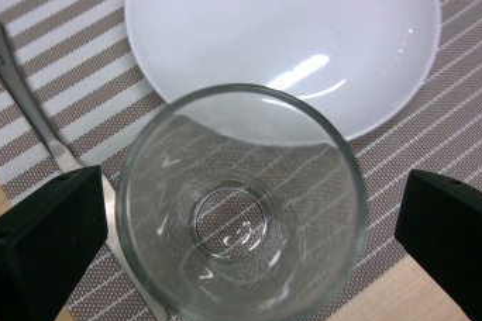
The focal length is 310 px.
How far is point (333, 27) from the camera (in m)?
0.202
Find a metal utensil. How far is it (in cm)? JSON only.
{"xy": [14, 85], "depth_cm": 19.6}
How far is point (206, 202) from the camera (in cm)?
18.3
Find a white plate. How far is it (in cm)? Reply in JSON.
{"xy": [283, 48], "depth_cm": 20.0}
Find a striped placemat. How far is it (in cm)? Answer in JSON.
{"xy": [419, 134], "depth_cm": 19.2}
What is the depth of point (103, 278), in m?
0.174
